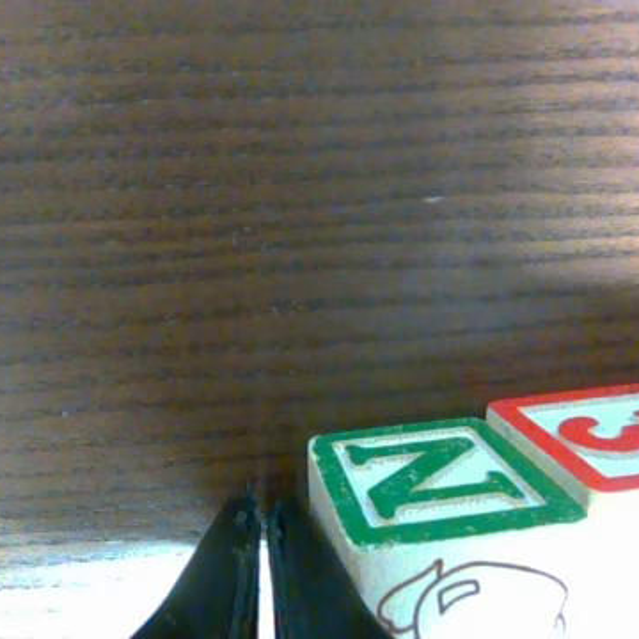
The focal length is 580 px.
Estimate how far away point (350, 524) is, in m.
0.07
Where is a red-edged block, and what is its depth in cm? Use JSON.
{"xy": [618, 437], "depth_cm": 8.2}
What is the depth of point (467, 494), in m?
0.08
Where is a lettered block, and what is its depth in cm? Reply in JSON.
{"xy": [444, 515], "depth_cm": 7.3}
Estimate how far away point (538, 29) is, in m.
0.08
